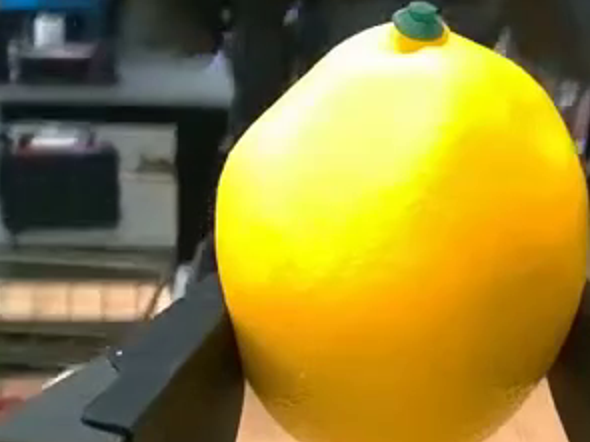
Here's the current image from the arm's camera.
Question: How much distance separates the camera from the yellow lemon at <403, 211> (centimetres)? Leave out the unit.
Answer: 7.4

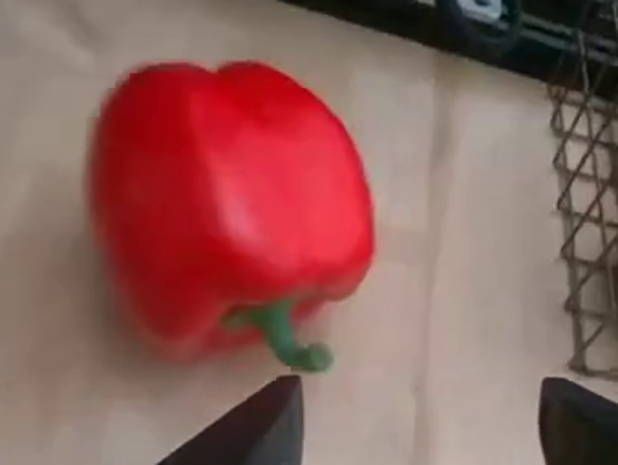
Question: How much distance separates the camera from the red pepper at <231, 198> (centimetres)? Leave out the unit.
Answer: 13.9

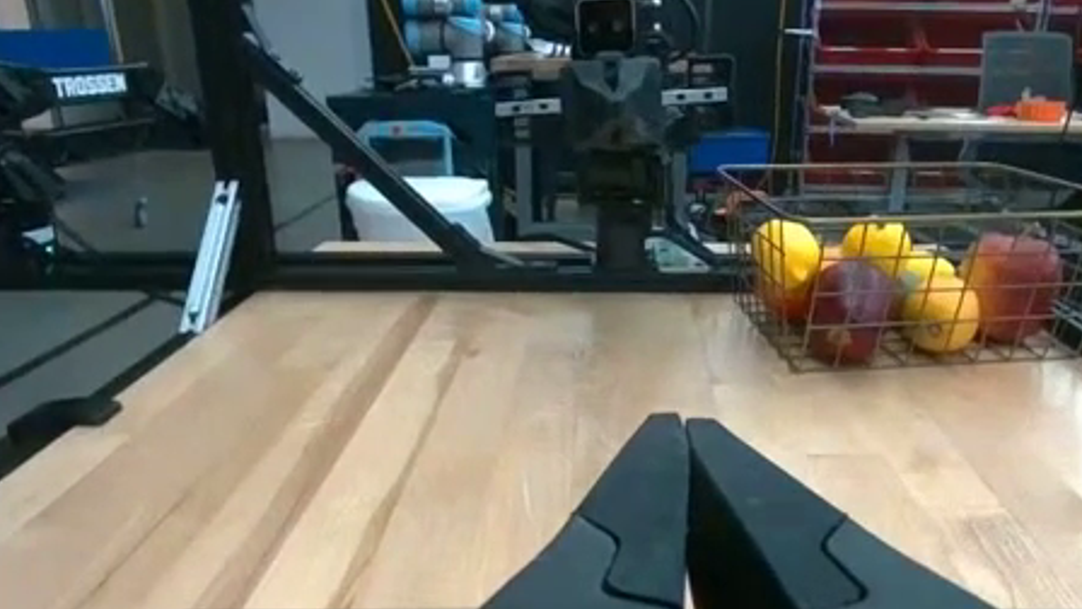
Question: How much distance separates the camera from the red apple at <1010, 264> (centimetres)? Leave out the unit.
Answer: 61.5

